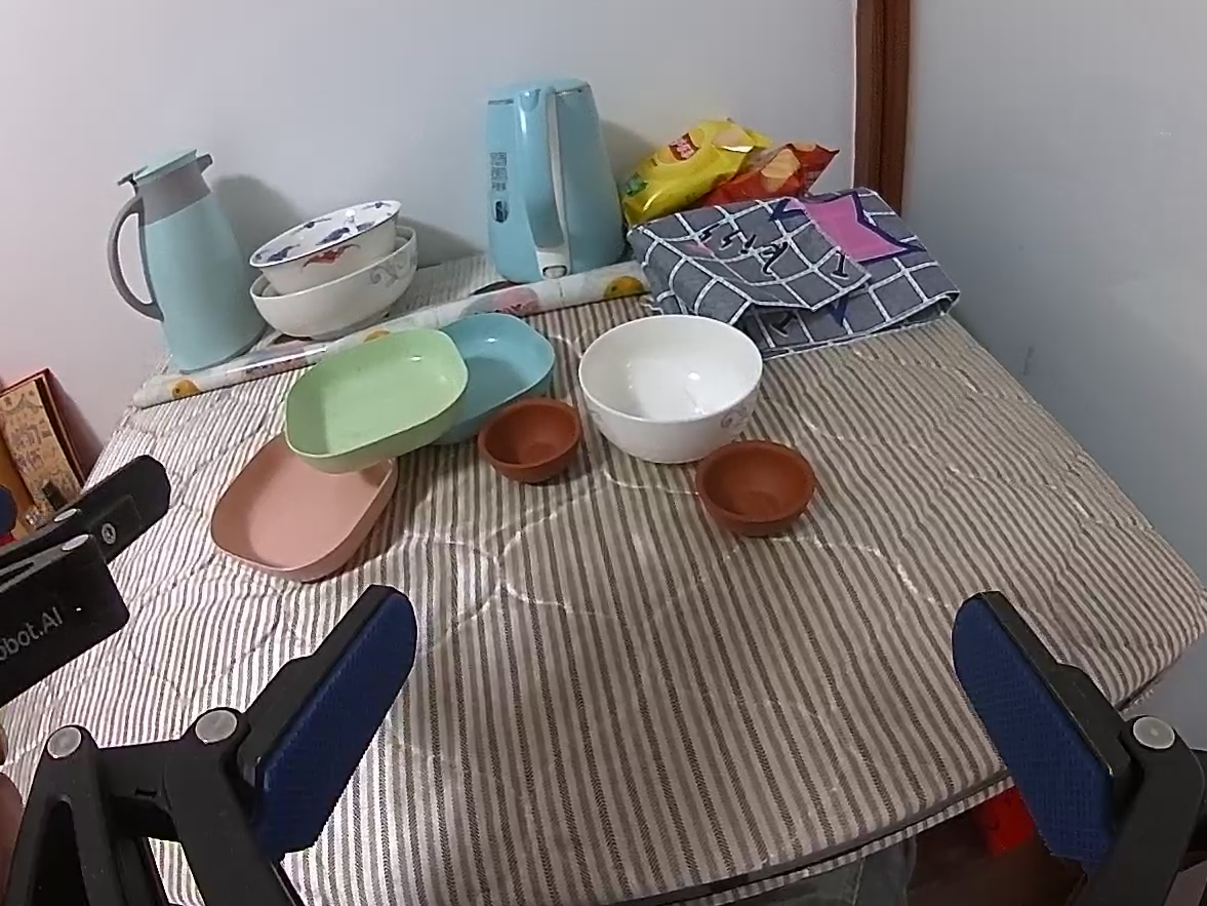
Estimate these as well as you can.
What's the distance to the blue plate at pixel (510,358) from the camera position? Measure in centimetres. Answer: 52.6 centimetres
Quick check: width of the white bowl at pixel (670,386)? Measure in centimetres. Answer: 11.7 centimetres
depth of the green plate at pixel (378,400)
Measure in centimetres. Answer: 45.0 centimetres
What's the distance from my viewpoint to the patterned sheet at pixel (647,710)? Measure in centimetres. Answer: 29.1 centimetres
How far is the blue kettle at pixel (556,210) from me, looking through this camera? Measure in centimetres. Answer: 54.4 centimetres
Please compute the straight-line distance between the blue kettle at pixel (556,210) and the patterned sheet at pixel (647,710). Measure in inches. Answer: 16.8 inches
